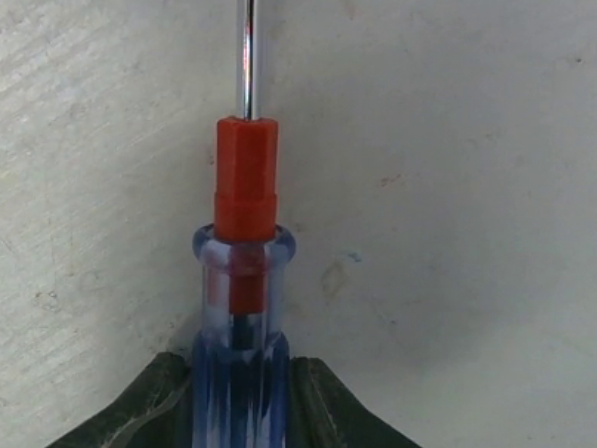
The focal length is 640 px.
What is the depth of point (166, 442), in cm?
9.9
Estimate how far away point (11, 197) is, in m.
0.132
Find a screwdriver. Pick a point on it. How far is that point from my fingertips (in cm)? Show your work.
Where the fingertips would meet: at (237, 366), depth ≈ 14.9 cm
Screwdriver: at (244, 247), depth ≈ 12.8 cm
Ahead = object depth − fingertip depth = 12.8 − 14.9 = -2.1 cm
Right of the fingertips ≈ 0.2 cm
Down from the fingertips ≈ -2.6 cm
Distance = √(ahead² + right² + down²) = √((-2.1)² + 0.2² + (-2.6)²) = 3.3 cm
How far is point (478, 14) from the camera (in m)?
0.127
